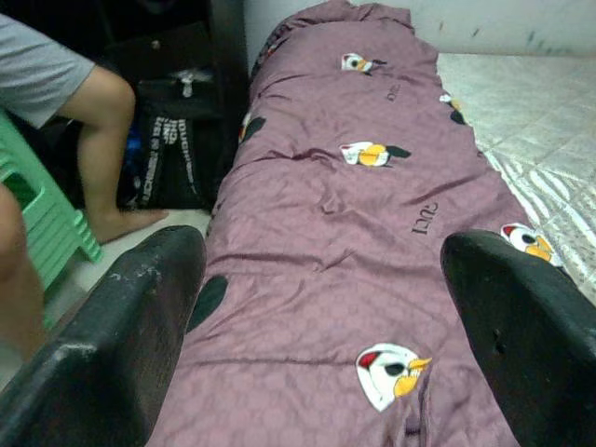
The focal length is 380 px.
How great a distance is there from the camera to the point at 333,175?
26.35 inches

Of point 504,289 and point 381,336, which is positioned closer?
point 504,289

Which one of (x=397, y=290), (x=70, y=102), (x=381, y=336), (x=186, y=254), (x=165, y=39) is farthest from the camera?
(x=165, y=39)

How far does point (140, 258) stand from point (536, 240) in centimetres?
61.6

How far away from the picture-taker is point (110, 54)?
3.334 feet

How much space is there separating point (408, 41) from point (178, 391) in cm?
112.7

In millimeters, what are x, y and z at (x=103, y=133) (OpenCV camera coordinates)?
(-465, -216, 892)

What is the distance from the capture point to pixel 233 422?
34.8cm

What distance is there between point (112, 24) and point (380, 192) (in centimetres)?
86.7

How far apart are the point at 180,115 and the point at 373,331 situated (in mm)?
876

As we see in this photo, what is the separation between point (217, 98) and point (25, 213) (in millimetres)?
565

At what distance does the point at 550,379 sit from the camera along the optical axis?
0.061 meters

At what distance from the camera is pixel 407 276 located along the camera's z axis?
48.8 cm

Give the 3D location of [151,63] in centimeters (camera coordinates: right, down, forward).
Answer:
(-40.6, -43.9, 102.6)

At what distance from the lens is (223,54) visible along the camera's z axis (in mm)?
1056

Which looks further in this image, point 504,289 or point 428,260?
point 428,260

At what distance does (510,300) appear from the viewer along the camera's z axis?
0.232 ft

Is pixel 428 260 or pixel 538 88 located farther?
pixel 538 88

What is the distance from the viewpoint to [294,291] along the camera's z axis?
18.41 inches

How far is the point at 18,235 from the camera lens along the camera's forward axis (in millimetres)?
587

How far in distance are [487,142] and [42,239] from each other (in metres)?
1.006

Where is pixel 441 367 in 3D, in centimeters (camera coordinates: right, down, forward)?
(12.7, 12.8, 33.8)

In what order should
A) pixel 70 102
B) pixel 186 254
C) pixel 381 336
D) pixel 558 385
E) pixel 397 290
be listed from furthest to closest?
pixel 70 102 → pixel 397 290 → pixel 381 336 → pixel 186 254 → pixel 558 385
